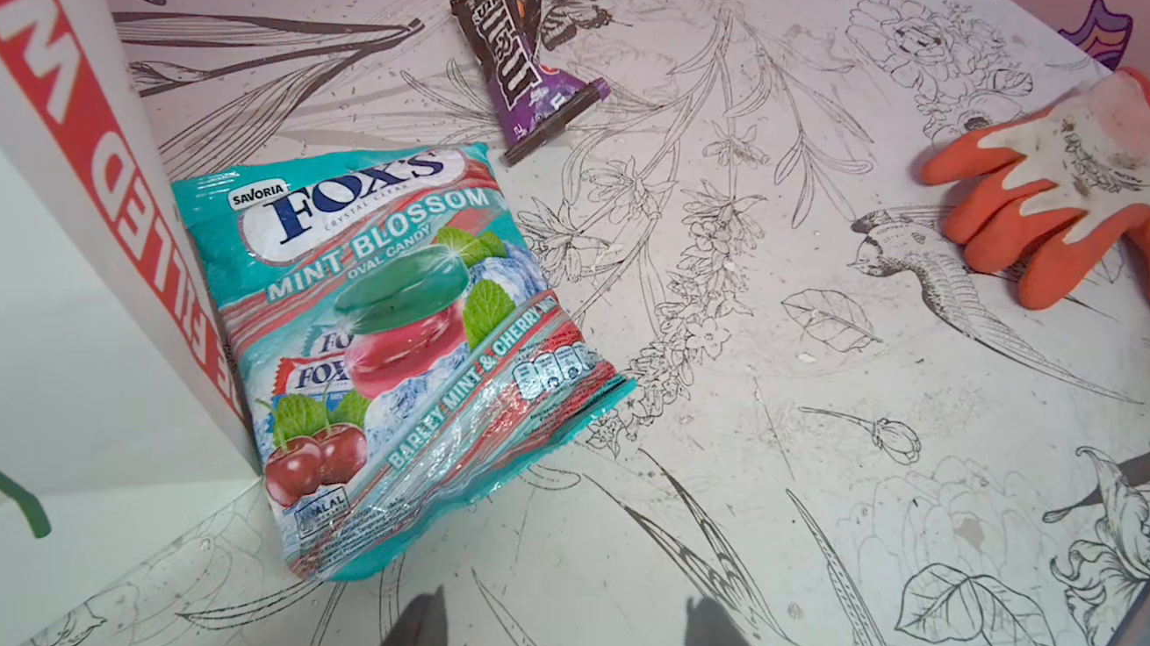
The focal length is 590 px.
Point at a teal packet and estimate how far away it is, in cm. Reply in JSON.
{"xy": [423, 369], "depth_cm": 20.7}
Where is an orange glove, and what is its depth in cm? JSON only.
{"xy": [1079, 168], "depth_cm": 35.4}
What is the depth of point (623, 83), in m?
0.364
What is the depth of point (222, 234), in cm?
23.3
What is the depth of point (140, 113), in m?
0.147
